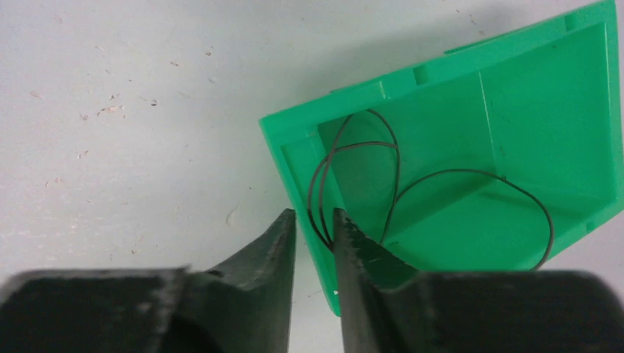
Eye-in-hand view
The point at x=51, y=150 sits 148 mm from the camera.
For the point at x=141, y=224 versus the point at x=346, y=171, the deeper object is the point at x=346, y=171.
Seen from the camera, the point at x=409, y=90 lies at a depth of 121 mm.
